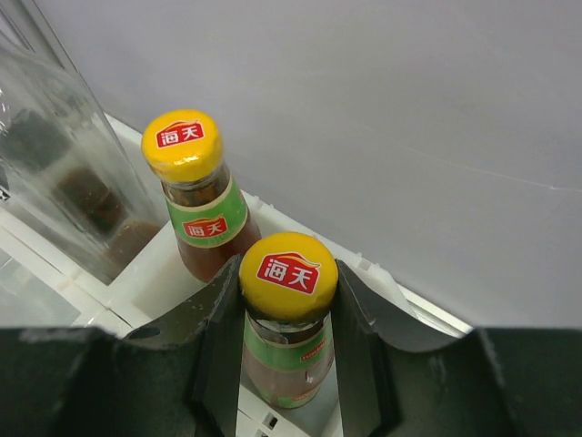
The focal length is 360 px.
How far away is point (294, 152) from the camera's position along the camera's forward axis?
0.303 m

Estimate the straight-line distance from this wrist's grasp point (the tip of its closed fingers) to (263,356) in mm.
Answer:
38

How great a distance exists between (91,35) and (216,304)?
14.86 inches

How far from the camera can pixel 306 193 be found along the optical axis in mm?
340

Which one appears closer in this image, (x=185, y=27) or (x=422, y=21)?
(x=422, y=21)

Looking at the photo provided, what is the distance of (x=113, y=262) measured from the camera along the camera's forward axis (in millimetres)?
247

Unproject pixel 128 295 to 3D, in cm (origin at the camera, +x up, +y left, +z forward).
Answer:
(-4.7, 10.8, 23.0)

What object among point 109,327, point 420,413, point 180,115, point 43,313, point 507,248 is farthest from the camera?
point 43,313

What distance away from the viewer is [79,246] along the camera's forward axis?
229 mm

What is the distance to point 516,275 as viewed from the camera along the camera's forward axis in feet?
0.852

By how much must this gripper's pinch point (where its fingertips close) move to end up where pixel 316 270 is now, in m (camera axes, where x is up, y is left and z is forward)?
(0.003, -0.009, -0.028)

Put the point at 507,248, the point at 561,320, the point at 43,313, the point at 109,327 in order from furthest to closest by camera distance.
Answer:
the point at 43,313, the point at 561,320, the point at 507,248, the point at 109,327

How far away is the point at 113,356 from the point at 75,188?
0.175m

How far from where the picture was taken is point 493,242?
249 mm

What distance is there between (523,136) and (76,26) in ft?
1.349

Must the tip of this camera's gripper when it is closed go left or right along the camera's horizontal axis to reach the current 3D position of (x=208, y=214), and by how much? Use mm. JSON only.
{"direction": "left", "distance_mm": 40}

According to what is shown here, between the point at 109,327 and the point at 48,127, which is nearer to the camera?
the point at 48,127

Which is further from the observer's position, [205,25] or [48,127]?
[205,25]

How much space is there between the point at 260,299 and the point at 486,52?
0.150m

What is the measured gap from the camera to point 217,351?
3.15 inches

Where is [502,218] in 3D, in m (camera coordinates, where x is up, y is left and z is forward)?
(0.003, -0.134, 0.228)

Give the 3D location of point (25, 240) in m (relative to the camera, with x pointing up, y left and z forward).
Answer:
(-0.013, 0.191, 0.250)

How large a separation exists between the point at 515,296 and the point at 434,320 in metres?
0.089

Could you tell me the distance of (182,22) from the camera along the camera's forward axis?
262 mm

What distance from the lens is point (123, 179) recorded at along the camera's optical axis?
0.696 ft

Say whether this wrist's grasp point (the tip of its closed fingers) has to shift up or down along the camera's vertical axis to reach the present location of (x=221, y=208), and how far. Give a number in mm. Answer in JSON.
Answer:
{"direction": "up", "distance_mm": 26}

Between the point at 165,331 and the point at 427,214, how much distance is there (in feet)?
0.757
